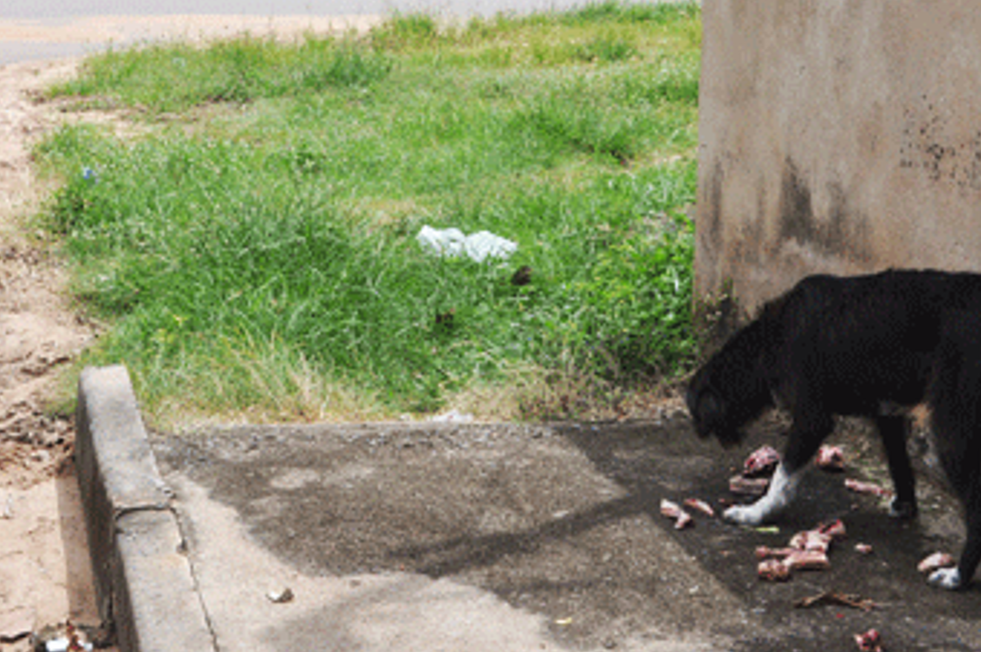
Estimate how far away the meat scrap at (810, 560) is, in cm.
332.2
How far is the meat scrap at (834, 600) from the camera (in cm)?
315.9
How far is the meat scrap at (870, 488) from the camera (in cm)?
385.0
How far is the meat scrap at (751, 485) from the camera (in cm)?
384.4
